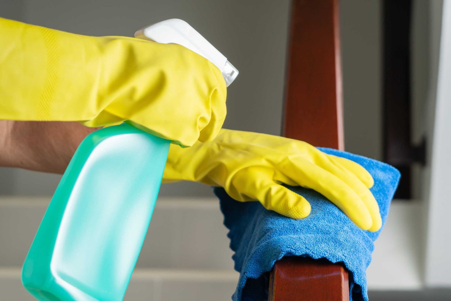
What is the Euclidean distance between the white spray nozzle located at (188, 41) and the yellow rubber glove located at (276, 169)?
14.4 cm
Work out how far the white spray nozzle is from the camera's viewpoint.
55.7 cm
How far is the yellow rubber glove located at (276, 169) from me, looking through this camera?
59.5 cm
